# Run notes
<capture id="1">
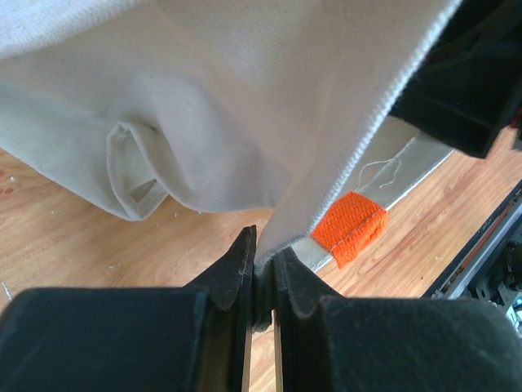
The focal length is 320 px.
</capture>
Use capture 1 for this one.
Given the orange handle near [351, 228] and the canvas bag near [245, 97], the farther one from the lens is the orange handle.
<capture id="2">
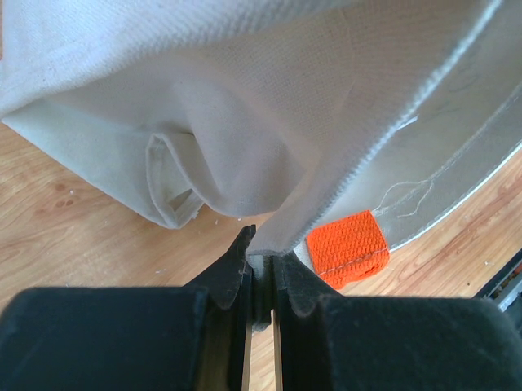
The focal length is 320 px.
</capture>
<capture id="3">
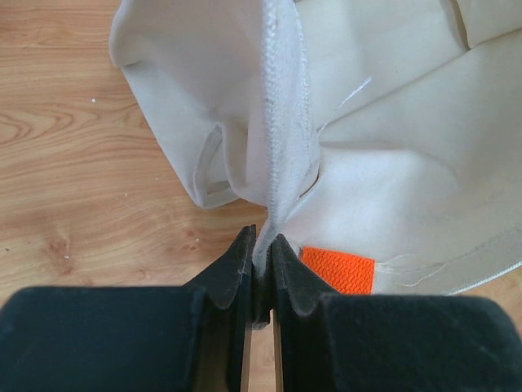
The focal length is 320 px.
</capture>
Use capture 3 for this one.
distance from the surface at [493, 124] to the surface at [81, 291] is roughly 0.378 metres
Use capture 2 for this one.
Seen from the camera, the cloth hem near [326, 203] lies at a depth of 0.078 metres.
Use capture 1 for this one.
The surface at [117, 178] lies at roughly 0.200 metres from the camera.
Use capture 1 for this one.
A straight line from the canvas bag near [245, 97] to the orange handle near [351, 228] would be 0.086 metres long.
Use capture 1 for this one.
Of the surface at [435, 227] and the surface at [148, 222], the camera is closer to the surface at [148, 222].
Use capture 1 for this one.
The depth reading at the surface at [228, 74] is 0.101 metres.
